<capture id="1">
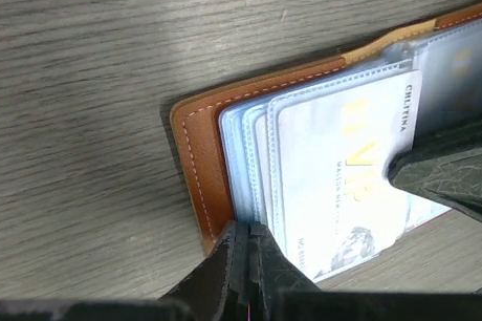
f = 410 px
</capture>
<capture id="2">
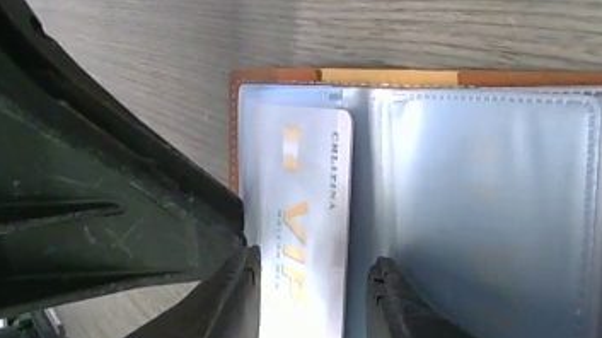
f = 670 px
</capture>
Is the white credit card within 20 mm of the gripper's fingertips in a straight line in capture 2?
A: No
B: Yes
A

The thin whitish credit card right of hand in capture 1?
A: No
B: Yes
B

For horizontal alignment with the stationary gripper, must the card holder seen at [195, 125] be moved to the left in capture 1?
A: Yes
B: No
B

